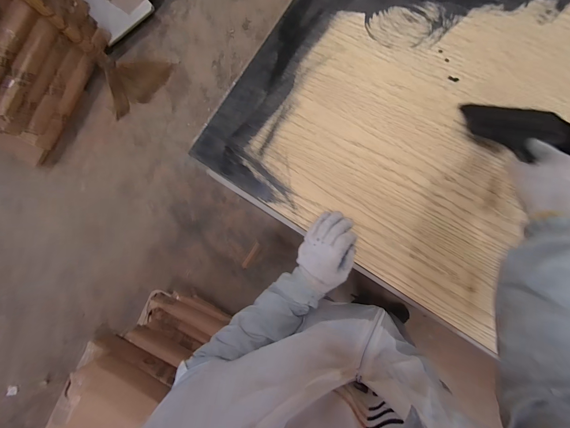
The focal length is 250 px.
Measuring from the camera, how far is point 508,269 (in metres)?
0.364

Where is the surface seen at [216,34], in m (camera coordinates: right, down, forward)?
(-0.445, -1.173, 1.634)

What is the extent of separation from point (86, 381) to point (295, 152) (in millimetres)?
756

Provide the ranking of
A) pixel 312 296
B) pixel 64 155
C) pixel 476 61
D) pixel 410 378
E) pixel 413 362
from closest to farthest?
pixel 410 378, pixel 413 362, pixel 312 296, pixel 476 61, pixel 64 155

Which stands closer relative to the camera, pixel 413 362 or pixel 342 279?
pixel 413 362

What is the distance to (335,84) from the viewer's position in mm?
552

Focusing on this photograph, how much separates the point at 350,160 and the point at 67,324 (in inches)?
70.47

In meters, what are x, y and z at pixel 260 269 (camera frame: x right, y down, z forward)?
(-0.138, 0.319, 1.446)

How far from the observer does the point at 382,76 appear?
540 mm

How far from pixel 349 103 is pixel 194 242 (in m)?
1.259

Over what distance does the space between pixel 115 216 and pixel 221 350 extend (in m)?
1.379

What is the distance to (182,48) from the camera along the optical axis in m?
1.615

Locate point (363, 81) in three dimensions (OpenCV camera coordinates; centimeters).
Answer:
(17.1, -29.0, 54.5)

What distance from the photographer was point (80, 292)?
55.35 inches

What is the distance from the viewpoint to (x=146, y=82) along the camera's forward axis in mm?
1587

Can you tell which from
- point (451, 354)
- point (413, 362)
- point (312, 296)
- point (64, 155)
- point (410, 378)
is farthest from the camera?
point (64, 155)

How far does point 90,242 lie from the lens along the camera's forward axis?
4.795 ft

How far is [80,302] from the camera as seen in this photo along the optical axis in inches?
55.91

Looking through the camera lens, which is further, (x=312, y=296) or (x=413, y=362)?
(x=312, y=296)

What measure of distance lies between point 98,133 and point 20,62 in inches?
19.63

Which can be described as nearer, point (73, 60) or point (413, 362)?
point (413, 362)

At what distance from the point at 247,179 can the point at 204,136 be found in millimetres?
148

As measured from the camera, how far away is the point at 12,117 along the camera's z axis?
1.269m
